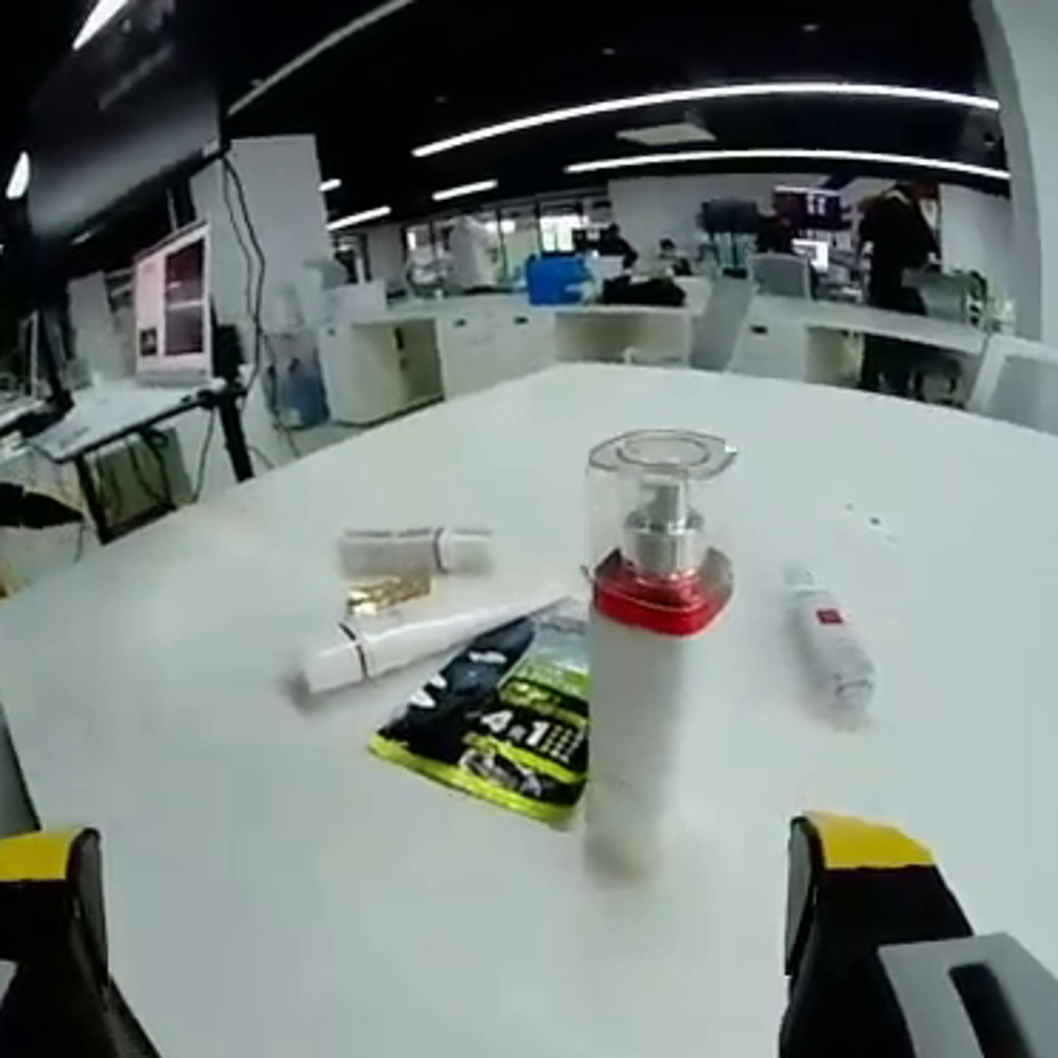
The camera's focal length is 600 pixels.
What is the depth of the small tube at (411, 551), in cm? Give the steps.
Actual size: about 12.3 cm
Endpoints: (339, 554), (490, 549)
Size in pixels = sqrt((490 - 339)^2 + (554 - 549)^2) = 151 px
Depth = focal length * actual size / size in pixels = 600 * 12.3 / 151 = 48.9 cm
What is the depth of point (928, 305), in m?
2.299
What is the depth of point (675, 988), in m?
0.165
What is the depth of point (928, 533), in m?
0.403
